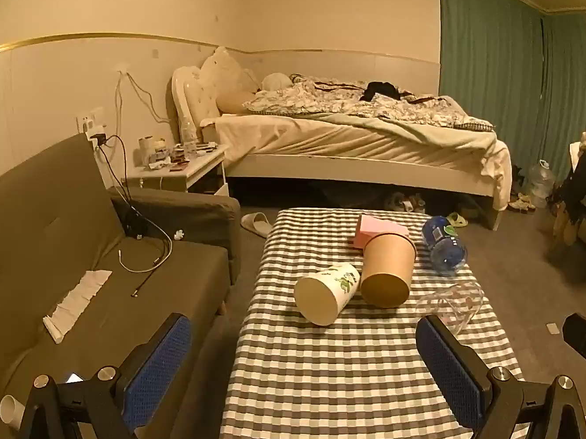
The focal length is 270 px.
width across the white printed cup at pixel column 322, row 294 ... 6 cm
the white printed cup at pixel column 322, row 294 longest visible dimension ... 9 cm
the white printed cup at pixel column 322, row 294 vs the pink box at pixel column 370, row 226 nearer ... The white printed cup
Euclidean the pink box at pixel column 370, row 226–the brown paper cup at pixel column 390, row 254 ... 11 cm
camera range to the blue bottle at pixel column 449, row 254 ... 42 cm
